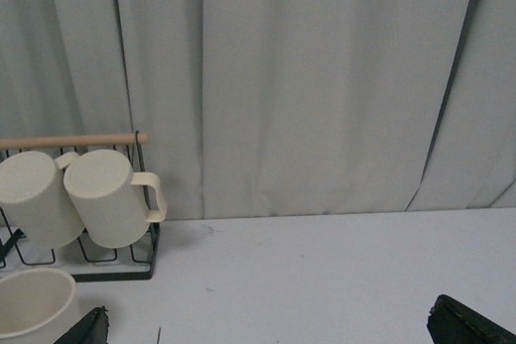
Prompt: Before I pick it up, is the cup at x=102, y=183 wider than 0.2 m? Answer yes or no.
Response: No

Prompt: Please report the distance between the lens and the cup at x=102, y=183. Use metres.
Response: 0.422 m from the camera.

